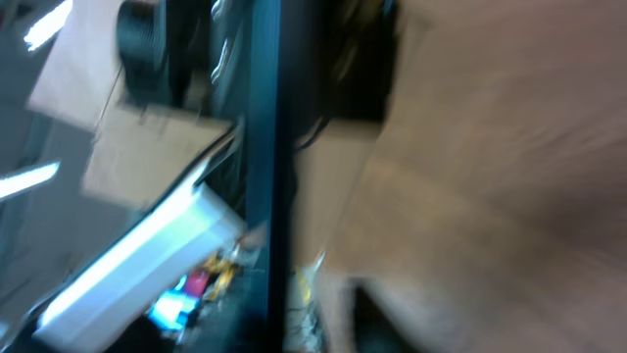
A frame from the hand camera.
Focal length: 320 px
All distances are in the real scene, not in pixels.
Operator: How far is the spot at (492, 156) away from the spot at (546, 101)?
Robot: ~3.9in
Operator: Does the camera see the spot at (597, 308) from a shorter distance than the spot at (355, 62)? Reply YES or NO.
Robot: NO
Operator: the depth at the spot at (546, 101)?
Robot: ~16.6in
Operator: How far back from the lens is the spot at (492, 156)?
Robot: ~18.8in
